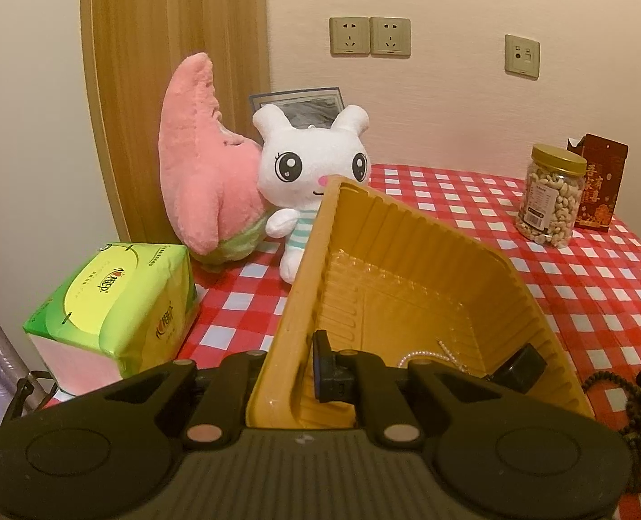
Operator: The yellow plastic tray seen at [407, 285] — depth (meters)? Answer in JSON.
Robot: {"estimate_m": 0.33}
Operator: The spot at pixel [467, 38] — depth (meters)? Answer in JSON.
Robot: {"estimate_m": 0.55}
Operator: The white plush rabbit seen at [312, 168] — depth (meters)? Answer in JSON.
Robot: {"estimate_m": 0.32}
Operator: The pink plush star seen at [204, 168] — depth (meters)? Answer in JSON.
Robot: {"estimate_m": 0.32}
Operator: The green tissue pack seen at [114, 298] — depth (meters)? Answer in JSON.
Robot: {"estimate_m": 0.21}
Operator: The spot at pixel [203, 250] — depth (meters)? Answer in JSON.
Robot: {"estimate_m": 0.30}
